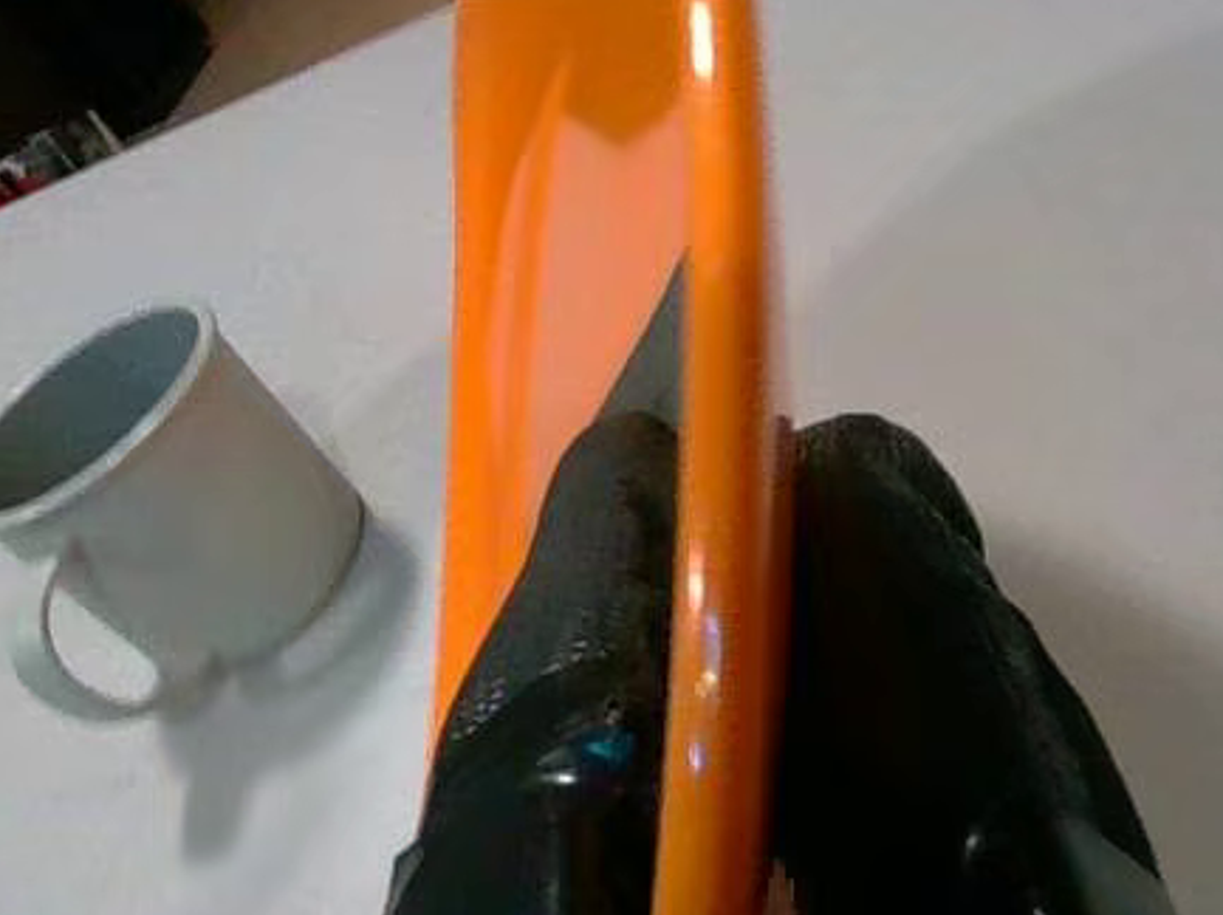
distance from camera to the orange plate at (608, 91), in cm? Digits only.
17.5
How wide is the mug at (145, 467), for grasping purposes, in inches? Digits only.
3.4
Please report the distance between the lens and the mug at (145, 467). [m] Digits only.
0.284
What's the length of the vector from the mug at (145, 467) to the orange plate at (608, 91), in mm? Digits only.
174
